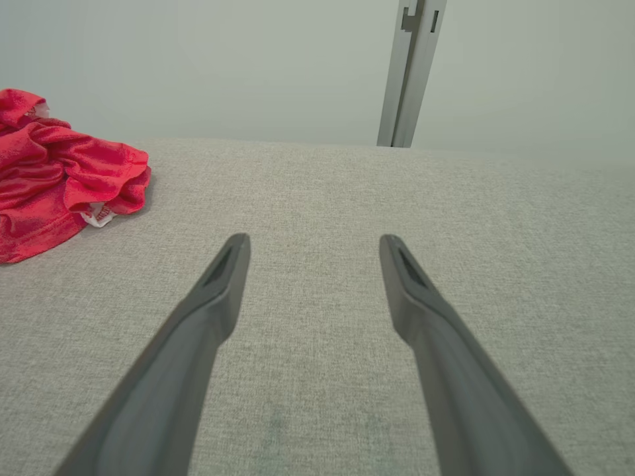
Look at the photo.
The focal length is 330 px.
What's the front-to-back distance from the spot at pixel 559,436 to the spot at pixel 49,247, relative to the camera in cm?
about 7.5 cm
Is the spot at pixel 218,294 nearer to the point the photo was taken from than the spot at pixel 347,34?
yes
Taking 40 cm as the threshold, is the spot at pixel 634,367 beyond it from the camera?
no
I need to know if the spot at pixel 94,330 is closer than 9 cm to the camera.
no
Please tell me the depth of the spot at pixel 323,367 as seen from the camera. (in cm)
about 18.0 cm
